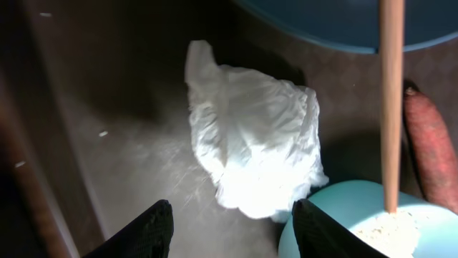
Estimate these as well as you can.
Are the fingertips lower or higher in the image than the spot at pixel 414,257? higher
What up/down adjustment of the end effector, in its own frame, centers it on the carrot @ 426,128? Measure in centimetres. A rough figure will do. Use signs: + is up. 1
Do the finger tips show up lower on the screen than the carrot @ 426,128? yes
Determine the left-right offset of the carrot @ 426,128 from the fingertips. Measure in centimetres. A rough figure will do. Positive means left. -12
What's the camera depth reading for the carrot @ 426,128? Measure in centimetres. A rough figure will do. 14
